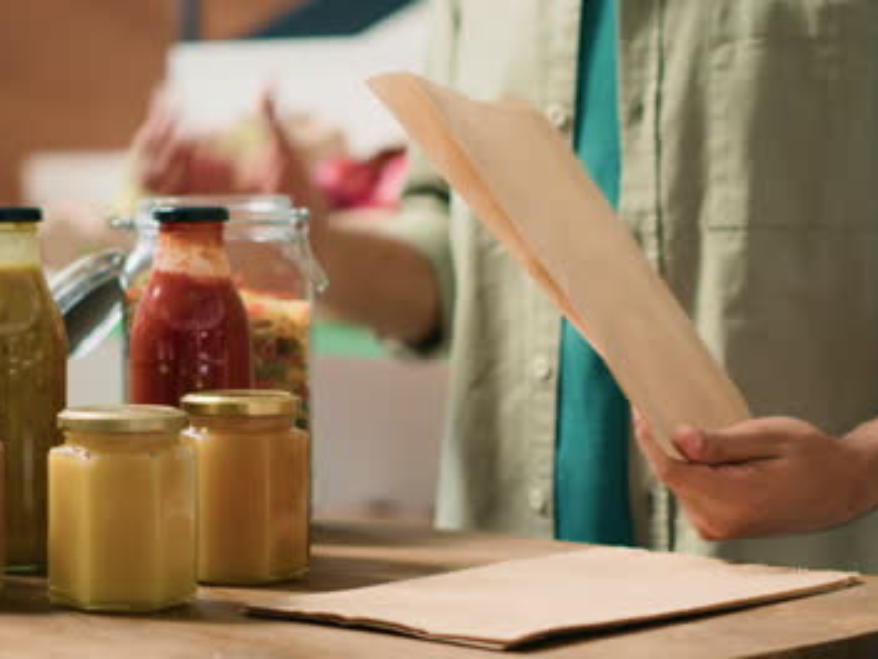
depth at the bulk food jar @ [255, 278]:
1.69 m
shallower of pixel [849, 68] and the glass jar with yellow sauce @ [123, 510]:
the glass jar with yellow sauce @ [123, 510]
farther from lens, pixel [275, 565] or pixel [669, 198]:
pixel [669, 198]
the brown paper bag @ [554, 597] z-depth:
1.39 m
closer to camera (the glass bottle of red sauce @ [188, 313] vs pixel [791, 373]):
the glass bottle of red sauce @ [188, 313]
